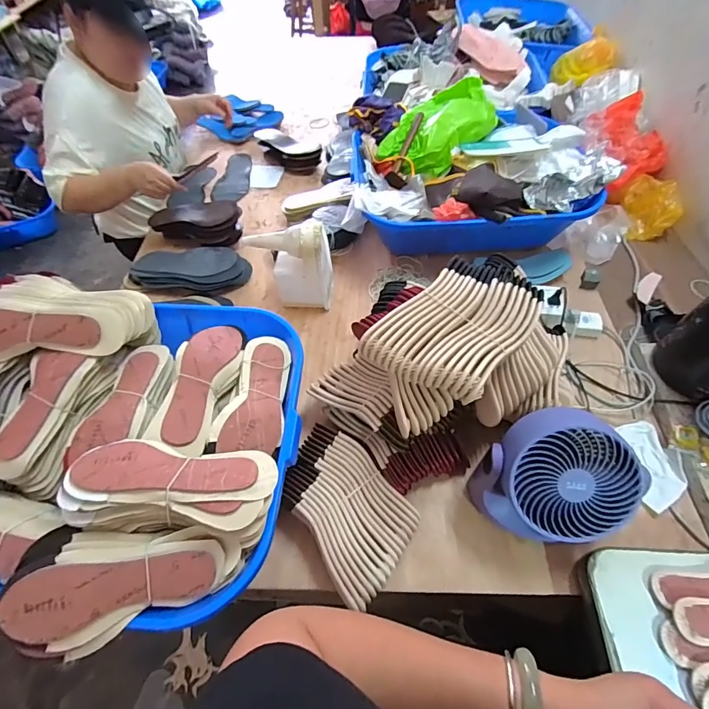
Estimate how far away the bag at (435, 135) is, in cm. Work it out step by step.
Edge pixels: (380, 160), (472, 75)
Real size ≈ 33.6 cm
Apparent size = √((472 − 380)² + (160 − 75)²) = 125 px
Focal length ≈ 400 px
Distance = focal length × real size ÷ apparent size = 400 × 33.6 ÷ 125 = 107.5 cm
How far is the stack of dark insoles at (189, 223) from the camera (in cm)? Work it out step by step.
Edge pixels: (147, 223), (238, 223)
Real size ≈ 24.8 cm
Apparent size = 238 − 147 = 91 px
Distance = focal length × real size ÷ apparent size = 400 × 24.8 ÷ 91 = 109.0 cm
